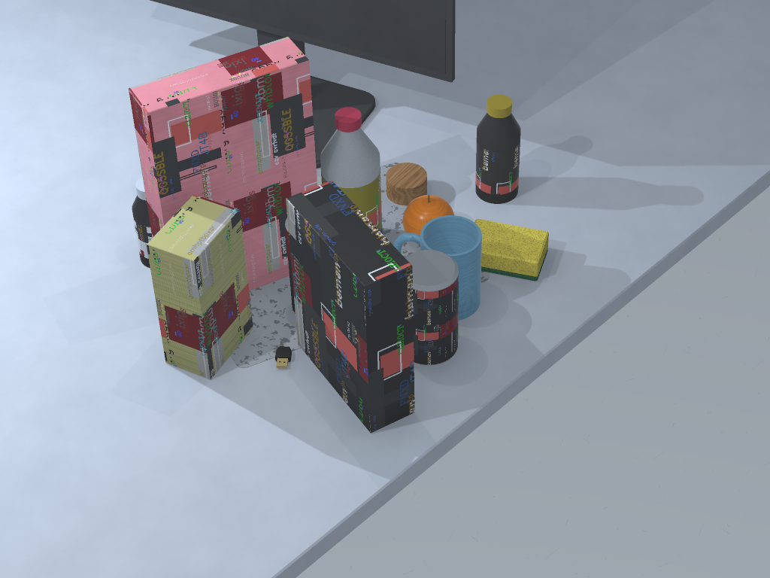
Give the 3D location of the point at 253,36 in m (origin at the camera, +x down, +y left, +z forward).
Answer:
(-0.356, 0.186, 2.316)

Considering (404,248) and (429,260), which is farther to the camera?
(404,248)

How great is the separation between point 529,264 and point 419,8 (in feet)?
1.090

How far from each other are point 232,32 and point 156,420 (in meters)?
0.739

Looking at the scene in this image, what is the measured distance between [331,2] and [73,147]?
0.403m

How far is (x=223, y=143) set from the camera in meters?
1.774

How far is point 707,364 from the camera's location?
2.697 m

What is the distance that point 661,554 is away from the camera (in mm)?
2417

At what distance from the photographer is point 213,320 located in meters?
1.788

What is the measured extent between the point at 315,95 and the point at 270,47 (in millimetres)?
415

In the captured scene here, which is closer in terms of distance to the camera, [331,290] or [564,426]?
[331,290]

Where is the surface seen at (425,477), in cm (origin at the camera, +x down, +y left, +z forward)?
(29.1, -6.2, 253.5)

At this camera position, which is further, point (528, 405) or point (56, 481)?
point (528, 405)

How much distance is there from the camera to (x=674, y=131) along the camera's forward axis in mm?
2137

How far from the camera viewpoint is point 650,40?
7.505 feet

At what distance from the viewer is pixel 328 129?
2141 mm

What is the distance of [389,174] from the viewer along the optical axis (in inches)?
80.38
